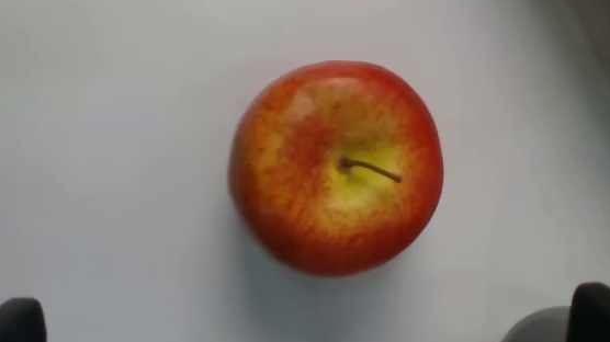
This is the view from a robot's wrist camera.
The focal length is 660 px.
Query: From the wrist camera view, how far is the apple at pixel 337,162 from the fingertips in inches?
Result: roughly 4.3 in
